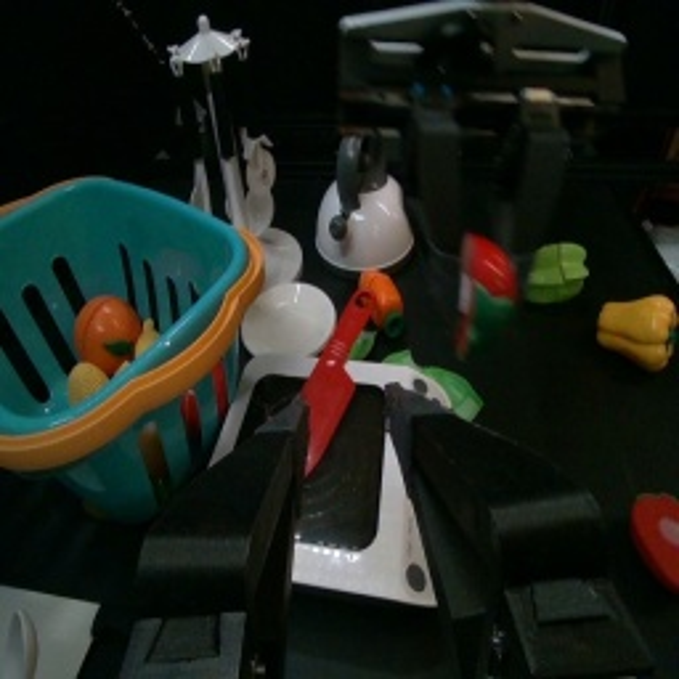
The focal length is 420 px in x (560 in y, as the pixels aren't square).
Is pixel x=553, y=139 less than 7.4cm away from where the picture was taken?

no

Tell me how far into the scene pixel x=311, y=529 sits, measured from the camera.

About 28cm from the camera.

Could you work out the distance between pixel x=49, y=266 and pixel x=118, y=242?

Roughly 6cm in a straight line.

